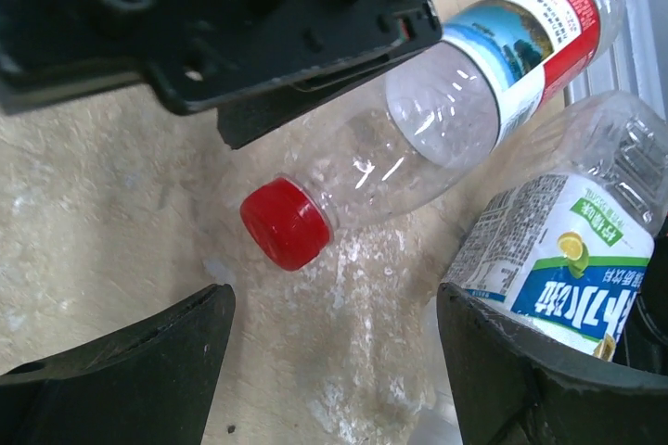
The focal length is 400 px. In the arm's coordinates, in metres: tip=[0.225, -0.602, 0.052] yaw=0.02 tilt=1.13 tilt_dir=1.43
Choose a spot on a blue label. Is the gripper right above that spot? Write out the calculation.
Blue label: at (584, 303)
Where the gripper would land: (312, 297)
Offset right in the picture ~ 0.090 m
Offset up in the picture ~ -0.004 m
Picture right, in the arm's axes = (cos(yaw), sin(yaw)) = (cos(0.02), sin(0.02)) = (1.000, 0.020)
Picture up, in the arm's axes = (-sin(yaw), cos(yaw)) = (-0.020, 1.000)
Move = offset right * picture right + offset up * picture up = 0.090 * (1.000, 0.020) + (-0.004) * (-0.020, 1.000) = (0.090, -0.002) m
Target = tip + move = (0.225, -0.602) + (0.090, -0.002) = (0.315, -0.604) m
Length of the move = sqrt(0.090**2 + (-0.002)**2) = 0.090 m
Lined up (within 0.02 m)? 0.090 >= 0.02, so no
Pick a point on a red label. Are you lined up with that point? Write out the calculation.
Red label: at (570, 60)
Where the gripper would land: (312, 297)
Offset right in the picture ~ 0.095 m
Offset up in the picture ~ 0.100 m
Picture right, in the arm's axes = (cos(yaw), sin(yaw)) = (cos(0.02), sin(0.02)) = (1.000, 0.020)
Picture up, in the arm's axes = (-sin(yaw), cos(yaw)) = (-0.020, 1.000)
Move = offset right * picture right + offset up * picture up = 0.095 * (1.000, 0.020) + 0.100 * (-0.020, 1.000) = (0.093, 0.102) m
Target = tip + move = (0.225, -0.602) + (0.093, 0.102) = (0.318, -0.500) m
Length of the move = sqrt(0.093**2 + 0.102**2) = 0.138 m
Lined up (within 0.02 m)? 0.138 >= 0.02, so no
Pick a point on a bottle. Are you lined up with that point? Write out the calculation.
Bottle: at (422, 122)
Where the gripper would land: (312, 297)
Offset right in the picture ~ 0.025 m
Offset up in the picture ~ 0.061 m
Picture right, in the arm's axes = (cos(yaw), sin(yaw)) = (cos(0.02), sin(0.02)) = (1.000, 0.020)
Picture up, in the arm's axes = (-sin(yaw), cos(yaw)) = (-0.020, 1.000)
Move = offset right * picture right + offset up * picture up = 0.025 * (1.000, 0.020) + 0.061 * (-0.020, 1.000) = (0.024, 0.061) m
Target = tip + move = (0.225, -0.602) + (0.024, 0.061) = (0.249, -0.541) m
Length of the move = sqrt(0.024**2 + 0.061**2) = 0.066 m
Lined up (within 0.02 m)? 0.066 >= 0.02, so no
